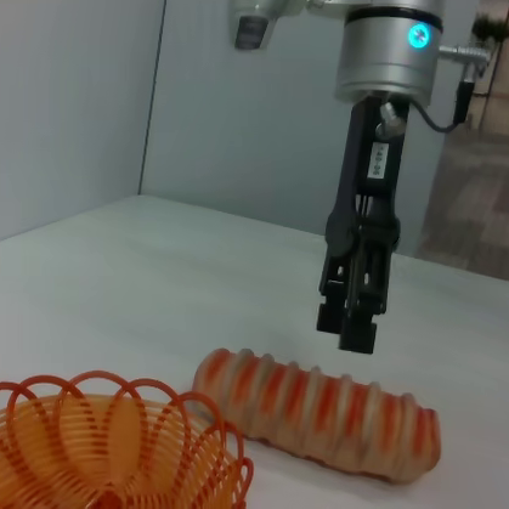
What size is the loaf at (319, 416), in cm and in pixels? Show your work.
Actual span ≈ 13.2 cm
Edges: (193, 383), (440, 448)
Span in pixels = √((440 − 193)² + (448 − 383)²) = 255 px
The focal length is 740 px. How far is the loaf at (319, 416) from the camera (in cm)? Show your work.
Distance = focal length × actual span / span in pixels = 740 × 13.2 / 255 = 38.3 cm
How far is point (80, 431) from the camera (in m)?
0.342
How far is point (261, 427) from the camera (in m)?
0.399
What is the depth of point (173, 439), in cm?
34.1
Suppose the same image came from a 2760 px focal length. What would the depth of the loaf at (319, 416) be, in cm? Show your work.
Distance = focal length × actual span / span in pixels = 2760 × 13.2 / 255 = 142.9 cm
